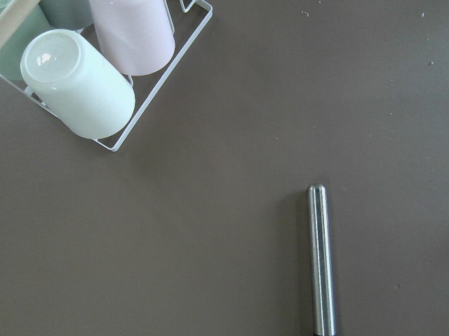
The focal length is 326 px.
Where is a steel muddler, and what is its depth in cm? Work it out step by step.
Pixel: (322, 258)
Edges: (312, 260), (332, 260)
Apparent size = 332 - 312 = 20 px
Actual size ≈ 2.3 cm
Depth = focal length * actual size / apparent size = 326 * 2.3 / 20 = 37.5 cm
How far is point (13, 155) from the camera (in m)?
0.401
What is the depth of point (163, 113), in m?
0.417
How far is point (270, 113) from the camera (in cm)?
42.4
